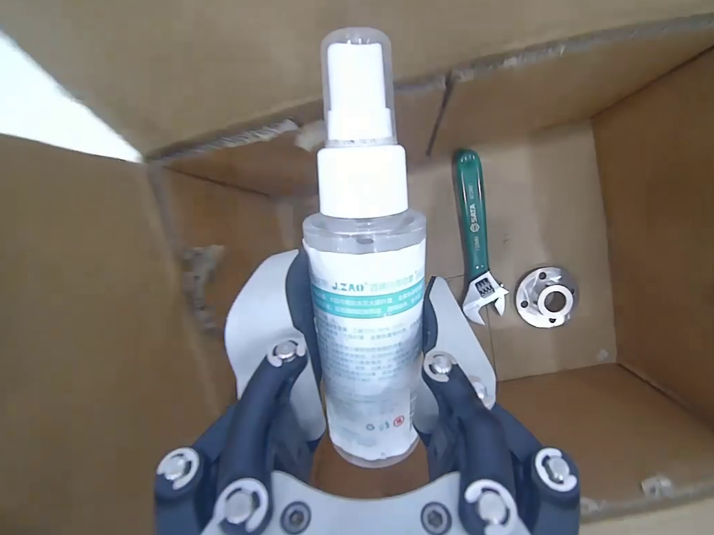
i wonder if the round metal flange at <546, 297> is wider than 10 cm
no

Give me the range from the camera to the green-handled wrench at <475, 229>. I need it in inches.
approximately 11.2 in

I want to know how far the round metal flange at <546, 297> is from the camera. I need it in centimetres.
approximately 29.0 cm

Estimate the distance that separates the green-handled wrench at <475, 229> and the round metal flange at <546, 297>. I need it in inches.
approximately 3.5 in

